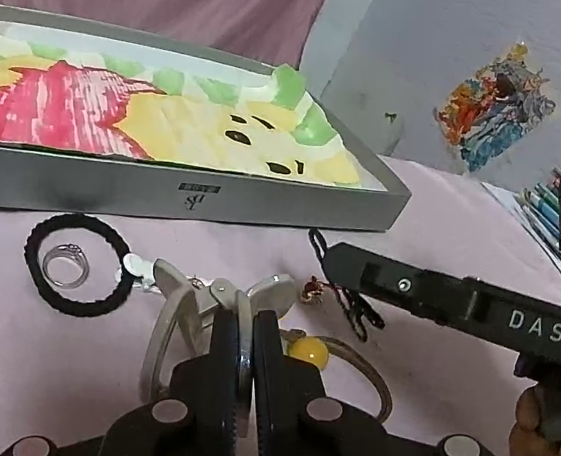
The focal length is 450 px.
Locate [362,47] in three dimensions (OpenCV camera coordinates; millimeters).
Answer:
(314, -661, 1530)

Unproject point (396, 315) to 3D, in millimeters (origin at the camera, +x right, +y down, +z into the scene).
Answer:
(75, 56, 276)

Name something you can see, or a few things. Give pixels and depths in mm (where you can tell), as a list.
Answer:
- yellow-bead cord bracelet [308, 347]
- black hair tie [81, 261]
- grey box [178, 203]: 230 mm
- pale grey clip [178, 308]: 141 mm

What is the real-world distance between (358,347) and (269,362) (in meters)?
0.155

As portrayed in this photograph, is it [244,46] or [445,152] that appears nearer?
[445,152]

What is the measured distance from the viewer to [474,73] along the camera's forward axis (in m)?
1.146

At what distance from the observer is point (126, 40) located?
15.13 inches

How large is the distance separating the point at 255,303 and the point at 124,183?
11.0 cm

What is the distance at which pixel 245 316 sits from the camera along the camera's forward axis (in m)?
0.120

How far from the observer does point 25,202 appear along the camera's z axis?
18.8cm

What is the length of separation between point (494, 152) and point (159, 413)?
1.205m

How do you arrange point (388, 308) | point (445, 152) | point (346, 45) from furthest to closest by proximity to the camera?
point (346, 45)
point (445, 152)
point (388, 308)

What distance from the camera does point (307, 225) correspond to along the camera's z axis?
0.972 ft

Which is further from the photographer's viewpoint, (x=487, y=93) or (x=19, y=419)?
(x=487, y=93)

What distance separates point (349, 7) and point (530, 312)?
1.593m

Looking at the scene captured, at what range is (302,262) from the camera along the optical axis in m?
0.272

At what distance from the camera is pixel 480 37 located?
112.3cm

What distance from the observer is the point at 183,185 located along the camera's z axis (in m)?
0.222
